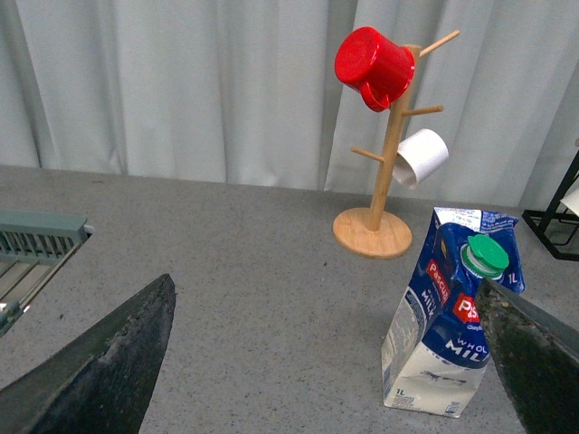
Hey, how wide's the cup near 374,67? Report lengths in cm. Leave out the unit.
6.5
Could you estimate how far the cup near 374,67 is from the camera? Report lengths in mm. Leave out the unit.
395
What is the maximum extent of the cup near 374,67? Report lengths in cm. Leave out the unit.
9.2
